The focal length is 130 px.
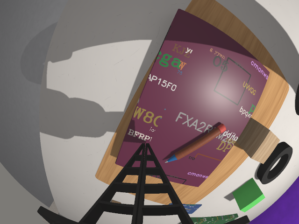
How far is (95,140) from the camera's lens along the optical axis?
0.175m

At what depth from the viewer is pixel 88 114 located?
162mm

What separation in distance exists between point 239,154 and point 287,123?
0.478 feet

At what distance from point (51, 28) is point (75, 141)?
4.121ft

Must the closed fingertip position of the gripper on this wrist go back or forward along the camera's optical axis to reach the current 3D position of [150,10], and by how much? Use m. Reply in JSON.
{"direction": "back", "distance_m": 0.028}

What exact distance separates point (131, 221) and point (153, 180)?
23.8 centimetres

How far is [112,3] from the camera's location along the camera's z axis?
11.0 cm

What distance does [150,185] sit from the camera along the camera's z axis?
78 mm

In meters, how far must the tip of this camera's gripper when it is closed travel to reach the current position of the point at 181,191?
0.149

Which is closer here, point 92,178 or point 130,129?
point 130,129

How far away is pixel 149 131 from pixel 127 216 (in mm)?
301

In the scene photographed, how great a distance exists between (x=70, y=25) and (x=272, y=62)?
304 mm

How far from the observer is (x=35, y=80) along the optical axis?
0.884 metres

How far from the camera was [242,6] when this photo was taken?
0.095 metres

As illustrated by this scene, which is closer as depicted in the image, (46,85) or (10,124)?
(46,85)

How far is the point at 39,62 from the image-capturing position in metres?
0.823

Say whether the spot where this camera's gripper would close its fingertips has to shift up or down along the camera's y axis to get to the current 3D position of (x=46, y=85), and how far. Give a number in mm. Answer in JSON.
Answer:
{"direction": "up", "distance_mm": 81}

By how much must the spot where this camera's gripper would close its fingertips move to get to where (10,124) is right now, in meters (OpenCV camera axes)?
(-2.300, 0.167, 0.996)

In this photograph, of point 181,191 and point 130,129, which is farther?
point 181,191

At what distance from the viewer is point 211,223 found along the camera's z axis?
253mm

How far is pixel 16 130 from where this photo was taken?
115.9cm

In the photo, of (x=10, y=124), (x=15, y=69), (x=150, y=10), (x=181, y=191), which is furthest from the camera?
(x=10, y=124)

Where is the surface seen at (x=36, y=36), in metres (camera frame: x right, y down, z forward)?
(-1.136, -0.768, 0.729)

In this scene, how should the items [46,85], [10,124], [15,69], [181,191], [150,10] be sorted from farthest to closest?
1. [10,124]
2. [15,69]
3. [181,191]
4. [46,85]
5. [150,10]

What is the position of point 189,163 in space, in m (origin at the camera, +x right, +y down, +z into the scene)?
(0.056, 0.071, 0.156)

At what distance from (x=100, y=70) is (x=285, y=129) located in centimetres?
36.1

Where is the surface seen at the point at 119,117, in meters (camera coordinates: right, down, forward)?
(-0.039, 0.007, 0.160)
